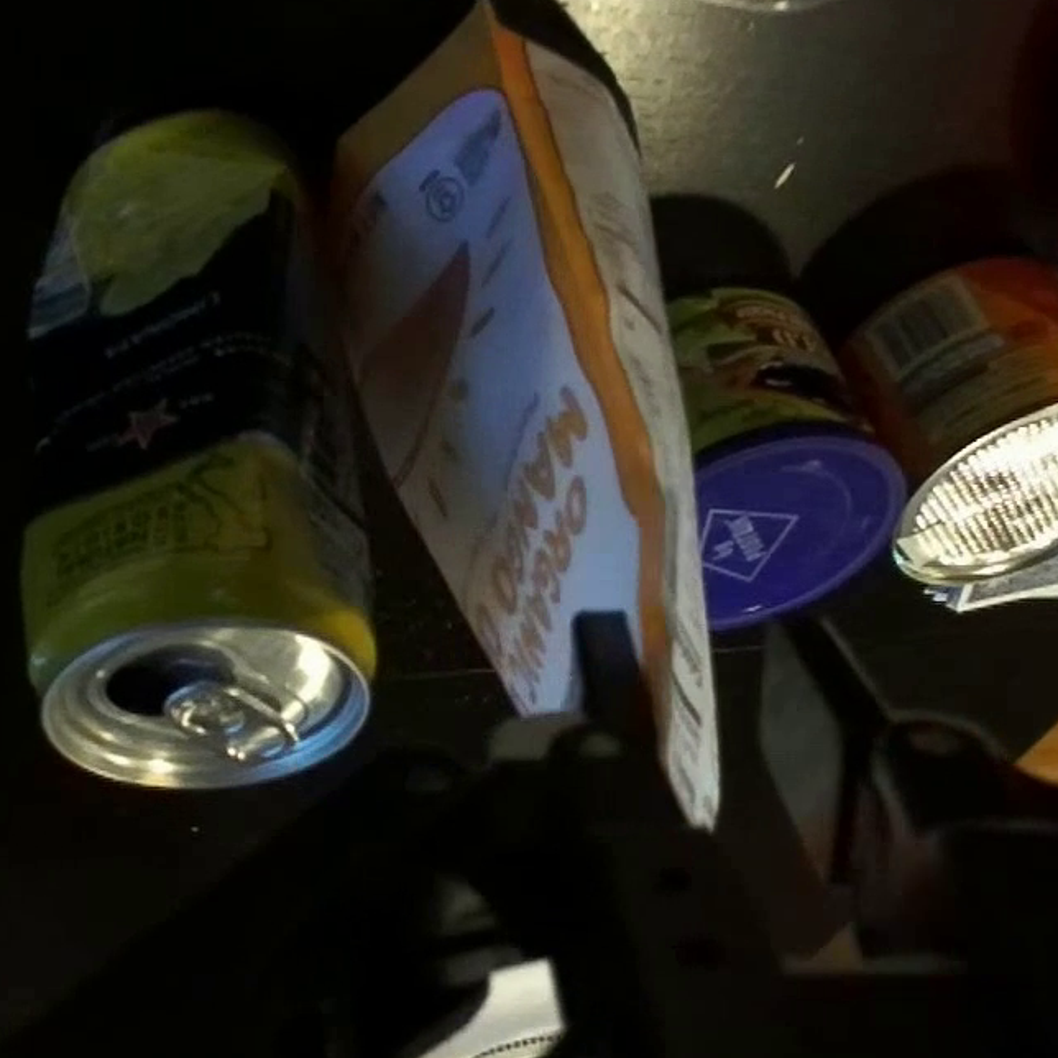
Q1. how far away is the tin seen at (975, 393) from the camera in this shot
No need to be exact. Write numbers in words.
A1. thirty-three centimetres

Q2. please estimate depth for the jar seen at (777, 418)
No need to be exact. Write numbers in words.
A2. thirty-one centimetres

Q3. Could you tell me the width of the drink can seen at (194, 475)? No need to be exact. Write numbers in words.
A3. six centimetres

